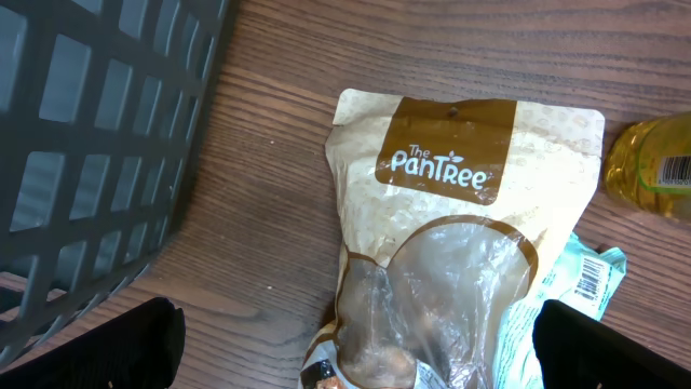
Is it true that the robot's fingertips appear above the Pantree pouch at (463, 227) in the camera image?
no
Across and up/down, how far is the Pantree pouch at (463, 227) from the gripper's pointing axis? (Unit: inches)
2.6 inches right; 1.1 inches down
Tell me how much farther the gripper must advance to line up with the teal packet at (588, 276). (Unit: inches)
4.0 inches
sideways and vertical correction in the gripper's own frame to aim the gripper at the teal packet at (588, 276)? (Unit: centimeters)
15.0 centimeters right; 6.7 centimeters down
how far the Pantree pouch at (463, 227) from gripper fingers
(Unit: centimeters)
11.9 centimeters
